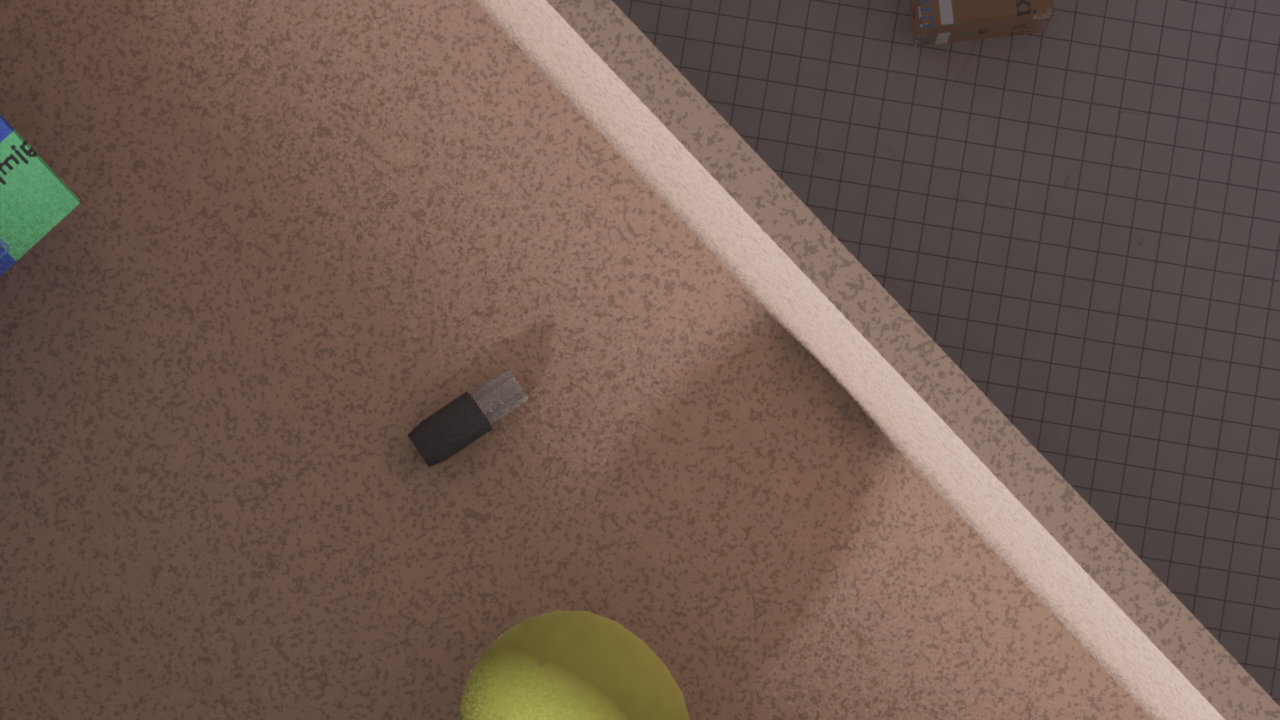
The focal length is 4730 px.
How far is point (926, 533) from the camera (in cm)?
151.1
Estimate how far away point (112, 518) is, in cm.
151.3
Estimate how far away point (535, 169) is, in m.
1.523
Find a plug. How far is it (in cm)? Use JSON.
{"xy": [466, 418], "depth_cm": 150.3}
